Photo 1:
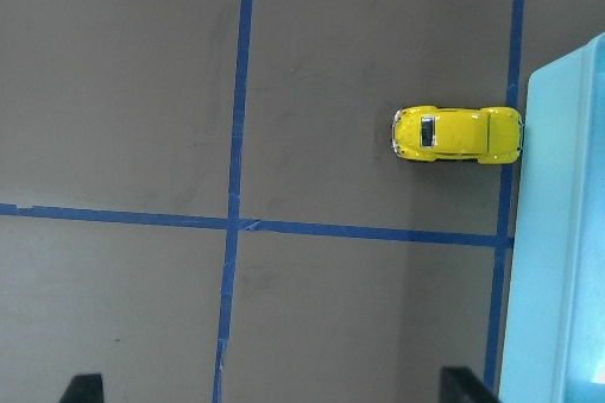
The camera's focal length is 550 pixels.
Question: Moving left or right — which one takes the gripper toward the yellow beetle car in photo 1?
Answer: right

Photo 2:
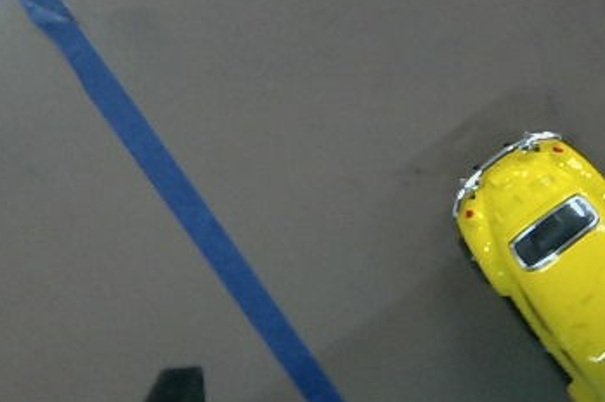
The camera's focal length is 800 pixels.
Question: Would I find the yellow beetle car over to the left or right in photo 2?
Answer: right

